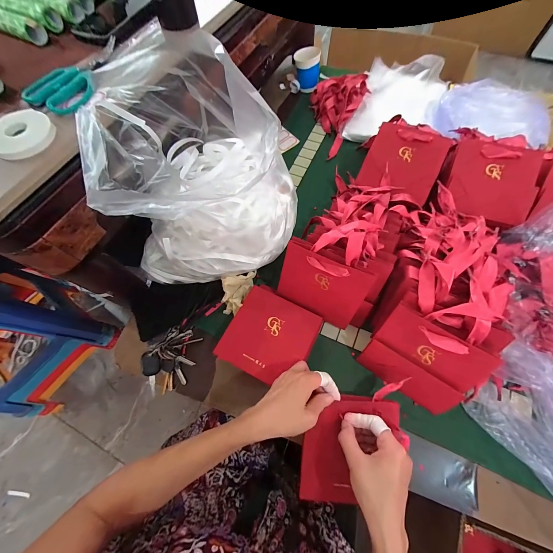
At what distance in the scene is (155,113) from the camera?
0.370m

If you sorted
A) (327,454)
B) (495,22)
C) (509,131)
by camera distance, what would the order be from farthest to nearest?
(495,22), (509,131), (327,454)

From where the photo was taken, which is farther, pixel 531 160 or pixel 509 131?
pixel 509 131

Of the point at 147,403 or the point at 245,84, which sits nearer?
the point at 245,84

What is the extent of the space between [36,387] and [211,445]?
80.9 centimetres

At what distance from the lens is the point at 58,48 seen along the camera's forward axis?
1.364 ft

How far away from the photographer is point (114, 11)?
0.454m

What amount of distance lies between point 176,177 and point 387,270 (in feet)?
1.099

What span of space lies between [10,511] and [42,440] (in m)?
0.194

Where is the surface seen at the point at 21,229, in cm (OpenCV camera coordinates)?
(-30.4, -5.6, 30.1)

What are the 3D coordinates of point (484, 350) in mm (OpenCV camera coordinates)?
(274, 97, 333)

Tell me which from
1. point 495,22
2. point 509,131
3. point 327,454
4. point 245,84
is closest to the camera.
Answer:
point 245,84

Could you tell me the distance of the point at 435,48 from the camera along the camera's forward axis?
97.3 centimetres

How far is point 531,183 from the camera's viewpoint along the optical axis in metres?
0.456

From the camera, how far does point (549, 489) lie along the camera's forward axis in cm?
34.6

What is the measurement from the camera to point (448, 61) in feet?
3.183

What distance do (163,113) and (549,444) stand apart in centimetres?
73.8

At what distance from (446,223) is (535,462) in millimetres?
383

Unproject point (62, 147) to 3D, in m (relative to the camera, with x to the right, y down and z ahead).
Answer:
(-0.280, -0.168, 0.329)

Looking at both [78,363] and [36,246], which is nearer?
[36,246]

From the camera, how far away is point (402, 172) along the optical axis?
19.96 inches

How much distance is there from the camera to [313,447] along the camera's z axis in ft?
1.232

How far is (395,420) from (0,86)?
0.738 meters
